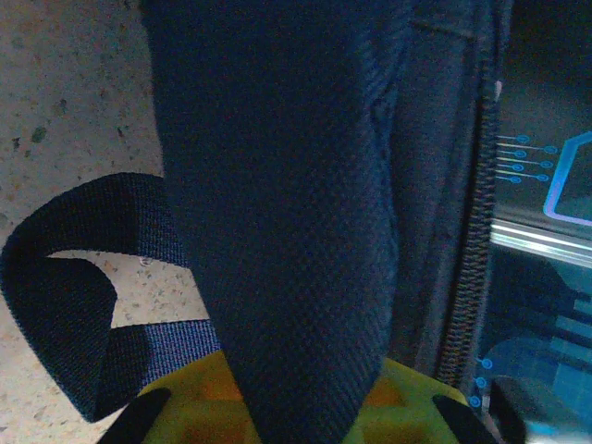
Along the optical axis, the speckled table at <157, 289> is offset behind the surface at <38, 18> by 6 cm.
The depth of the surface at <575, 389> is 62 cm.
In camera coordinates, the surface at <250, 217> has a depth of 6 cm.
